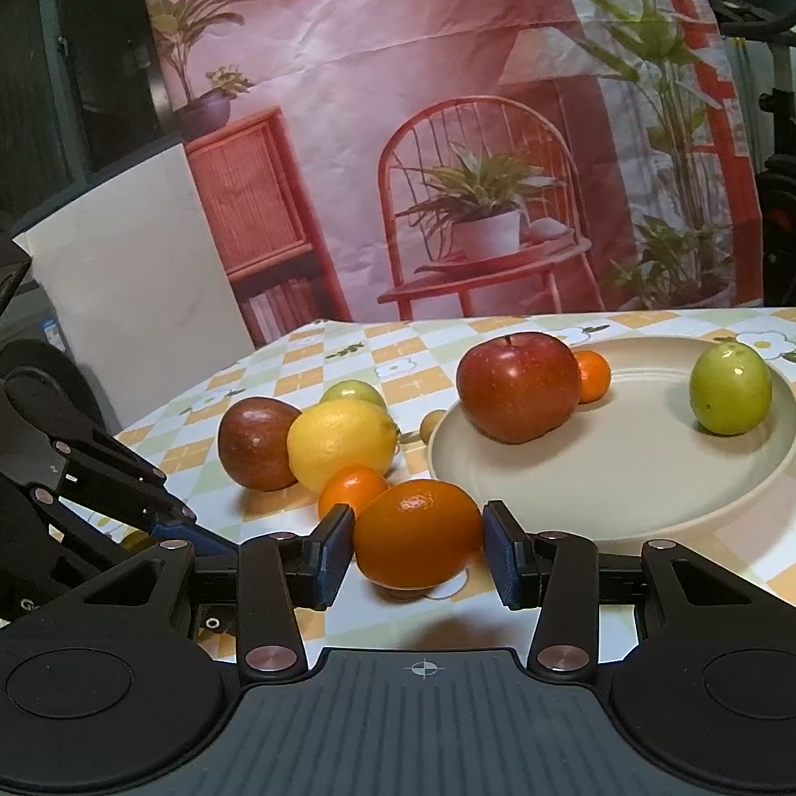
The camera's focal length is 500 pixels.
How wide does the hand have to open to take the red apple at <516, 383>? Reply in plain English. Approximately 0.067 m.
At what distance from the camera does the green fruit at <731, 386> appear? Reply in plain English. About 0.204 m from the camera.
